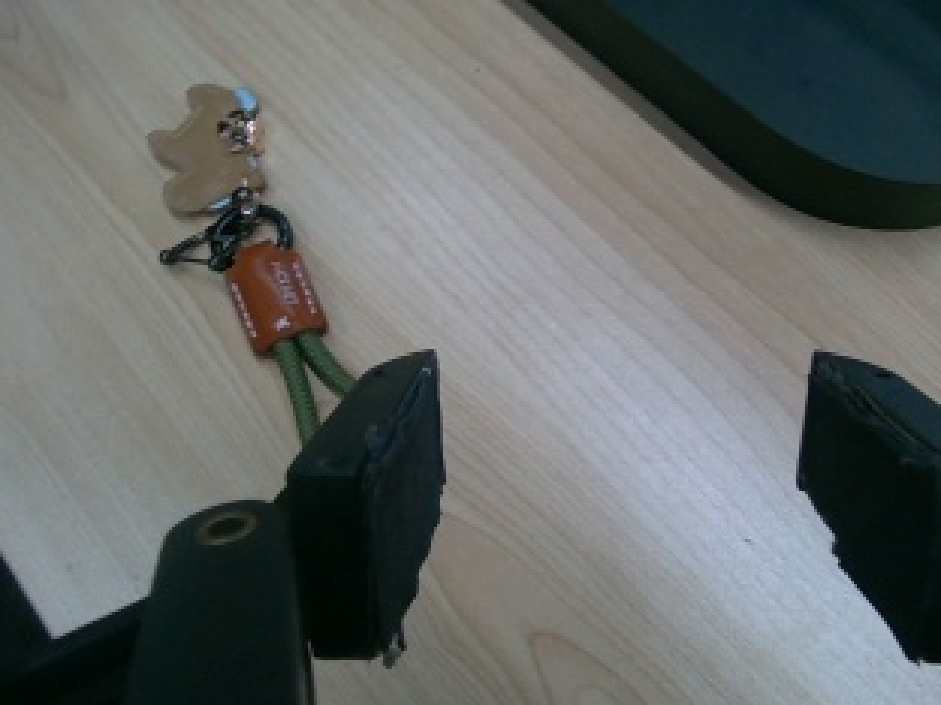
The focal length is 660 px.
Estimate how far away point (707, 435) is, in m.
0.212
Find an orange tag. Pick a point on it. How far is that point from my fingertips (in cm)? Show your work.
Where the fingertips would meet: at (617, 399), depth ≈ 11.2 cm
Orange tag: at (272, 296), depth ≈ 21.4 cm
Forward = object depth − fingertip depth = 21.4 − 11.2 = 10.2 cm
Right of the fingertips ≈ -10.5 cm
Down from the fingertips ≈ -2.8 cm
Straight-line distance = √(forward² + right² + down²) = √(10.2² + (-10.5)² + (-2.8)²) = 14.9 cm
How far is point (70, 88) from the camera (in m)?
0.256
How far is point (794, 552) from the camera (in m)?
0.200
